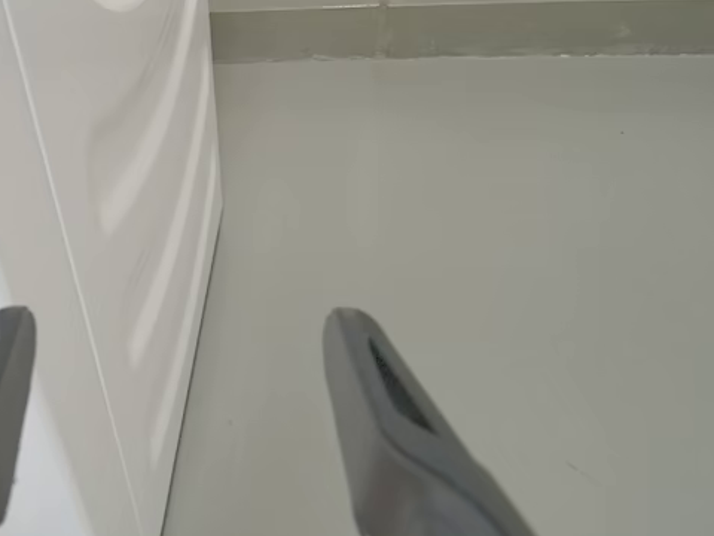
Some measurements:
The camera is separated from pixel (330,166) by 861 mm.
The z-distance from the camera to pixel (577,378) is 652 mm.
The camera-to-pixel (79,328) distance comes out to 292 mm.
